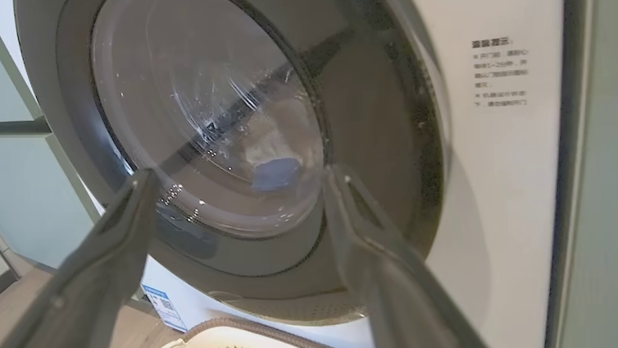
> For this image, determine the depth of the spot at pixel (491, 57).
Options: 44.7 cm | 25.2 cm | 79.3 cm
25.2 cm
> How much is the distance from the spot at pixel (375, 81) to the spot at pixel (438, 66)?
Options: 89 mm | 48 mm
48 mm
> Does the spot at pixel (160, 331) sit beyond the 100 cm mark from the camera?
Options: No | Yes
No
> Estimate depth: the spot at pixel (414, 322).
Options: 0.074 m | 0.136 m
0.074 m
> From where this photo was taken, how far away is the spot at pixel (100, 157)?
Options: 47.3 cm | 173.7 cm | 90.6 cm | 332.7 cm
47.3 cm
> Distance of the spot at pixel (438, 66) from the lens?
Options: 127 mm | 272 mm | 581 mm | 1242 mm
272 mm
